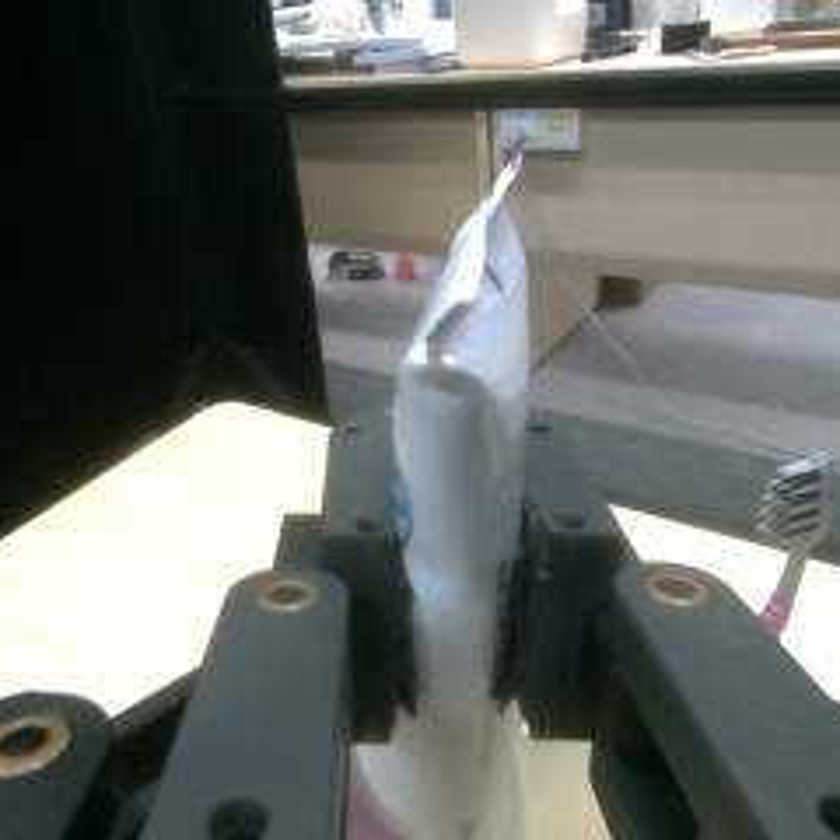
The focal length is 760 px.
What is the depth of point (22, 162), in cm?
127.0
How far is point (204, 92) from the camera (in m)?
1.322
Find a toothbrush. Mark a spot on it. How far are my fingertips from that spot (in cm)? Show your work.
Where the fingertips would meet: at (430, 464), depth ≈ 11.2 cm
Toothbrush: at (796, 495), depth ≈ 21.7 cm
Forward = object depth - fingertip depth = 21.7 - 11.2 = 10.5 cm
Right of the fingertips ≈ 11.3 cm
Down from the fingertips ≈ 1.5 cm
Total distance = √(forward² + right² + down²) = √(10.5² + 11.3² + 1.5²) = 15.5 cm
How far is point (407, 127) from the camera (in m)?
1.634
